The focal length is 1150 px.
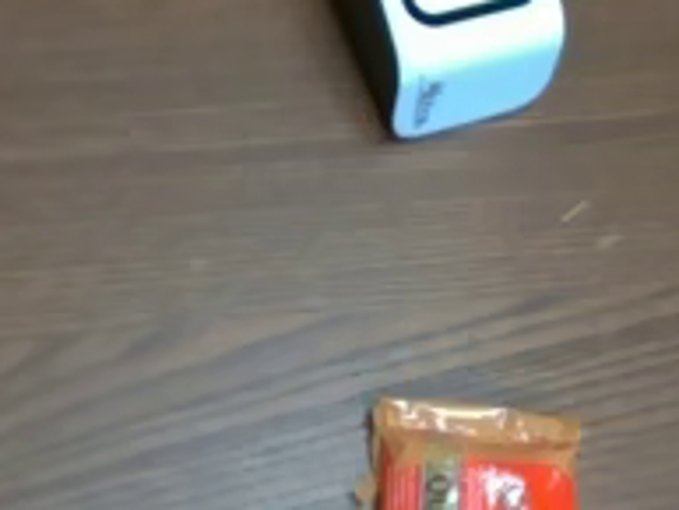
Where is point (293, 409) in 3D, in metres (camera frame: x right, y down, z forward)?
(-0.021, 0.072, 0.523)

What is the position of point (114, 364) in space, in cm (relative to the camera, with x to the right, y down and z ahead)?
(-10.2, 5.0, 51.9)

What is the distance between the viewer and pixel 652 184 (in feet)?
1.984

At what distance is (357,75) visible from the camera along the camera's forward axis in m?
0.604

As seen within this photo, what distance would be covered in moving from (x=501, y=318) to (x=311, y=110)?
14.3 centimetres

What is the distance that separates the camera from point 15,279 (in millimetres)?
529

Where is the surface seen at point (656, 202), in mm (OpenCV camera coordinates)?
(166, -26, 601)

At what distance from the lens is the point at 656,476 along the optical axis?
537 mm

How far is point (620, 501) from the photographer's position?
0.529m

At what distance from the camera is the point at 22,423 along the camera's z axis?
0.502 meters

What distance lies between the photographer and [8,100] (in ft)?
1.859

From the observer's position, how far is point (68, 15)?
1.942 ft

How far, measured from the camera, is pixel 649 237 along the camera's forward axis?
1.939ft
